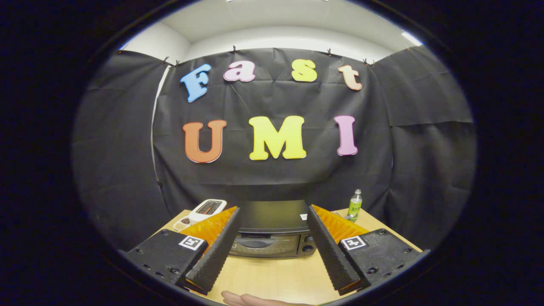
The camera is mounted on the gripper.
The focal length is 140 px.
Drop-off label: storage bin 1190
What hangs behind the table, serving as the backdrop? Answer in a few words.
Black cloth curtains

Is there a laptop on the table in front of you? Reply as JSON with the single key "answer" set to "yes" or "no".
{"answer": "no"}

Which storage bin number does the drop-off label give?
The drop-off label gives storage bin 1190.

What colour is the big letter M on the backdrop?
The letter M is yellow.

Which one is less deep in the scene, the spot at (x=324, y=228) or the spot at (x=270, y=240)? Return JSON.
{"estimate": "spot at (x=324, y=228)"}

